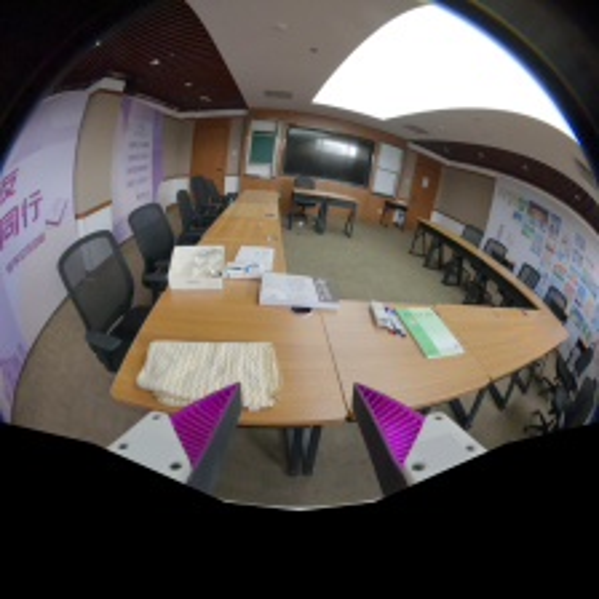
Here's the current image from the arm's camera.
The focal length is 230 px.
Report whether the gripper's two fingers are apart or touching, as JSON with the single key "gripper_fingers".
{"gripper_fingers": "apart"}
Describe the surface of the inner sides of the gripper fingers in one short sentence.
The inner sides are bright purple-magenta with ridged lines.
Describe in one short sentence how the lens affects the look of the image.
The view has strong fisheye distortion, with curved lines and black edges.
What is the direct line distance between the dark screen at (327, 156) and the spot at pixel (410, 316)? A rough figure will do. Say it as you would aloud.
Five hundred forty-three centimetres
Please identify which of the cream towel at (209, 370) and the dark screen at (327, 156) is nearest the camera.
The cream towel
